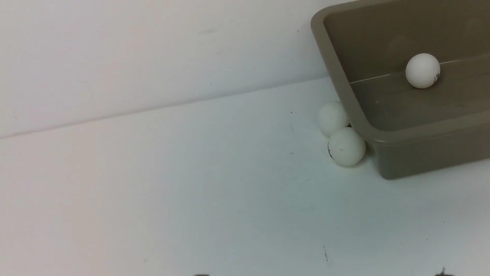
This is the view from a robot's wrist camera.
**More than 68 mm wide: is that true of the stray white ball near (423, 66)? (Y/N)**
N

